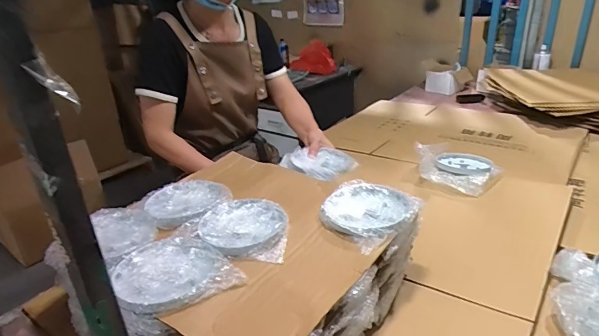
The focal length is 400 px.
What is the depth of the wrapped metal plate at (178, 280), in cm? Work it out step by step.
Endpoints: (118, 303), (228, 259)
Real span ≈ 16.2 cm
Span in the image = sqrt((228 - 118)^2 + (303 - 259)^2) = 118 px
Depth = focal length * real span / span in the image = 400 * 16.2 / 118 = 54.9 cm
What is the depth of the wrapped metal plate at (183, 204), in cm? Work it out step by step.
Endpoints: (154, 222), (227, 187)
Real span ≈ 14.7 cm
Span in the image = sqrt((227 - 154)^2 + (222 - 187)^2) = 81 px
Depth = focal length * real span / span in the image = 400 * 14.7 / 81 = 72.6 cm
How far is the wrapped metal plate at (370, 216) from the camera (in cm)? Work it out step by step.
Endpoints: (339, 185), (401, 230)
Real span ≈ 12.6 cm
Span in the image = sqrt((401 - 339)^2 + (230 - 185)^2) = 77 px
Depth = focal length * real span / span in the image = 400 * 12.6 / 77 = 65.5 cm
